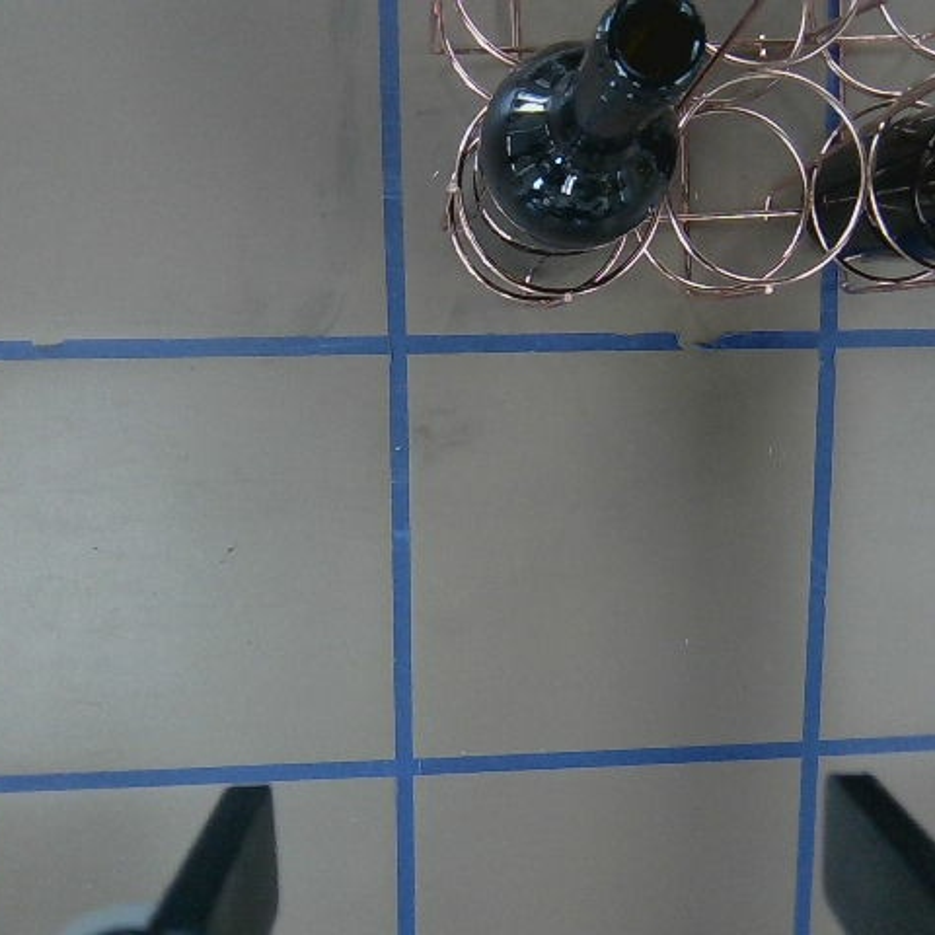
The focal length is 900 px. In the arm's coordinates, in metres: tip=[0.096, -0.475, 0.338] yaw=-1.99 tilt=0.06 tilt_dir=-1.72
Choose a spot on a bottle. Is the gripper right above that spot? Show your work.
Bottle: at (577, 131)
Going straight down, the gripper lands at: (462, 527)
Gap right in the picture ≈ 0.029 m
Gap up in the picture ≈ 0.154 m
Picture right, in the arm's axes = (cos(yaw), sin(yaw)) = (cos(-1.99), sin(-1.99)) = (-0.407, -0.913)
Picture up, in the arm's axes = (-sin(yaw), cos(yaw)) = (0.913, -0.407)
Move = gap right × picture right + gap up × picture up = 0.029 × (-0.407, -0.913) + 0.154 × (0.913, -0.407) = (0.129, -0.089) m
Goal = tip + move = (0.096, -0.475) + (0.129, -0.089) = (0.225, -0.564) m
Distance to move = √(0.129² + (-0.089)²) = 0.157 m
Lined up (within 0.02 m)? 0.157 ≥ 0.02, so no
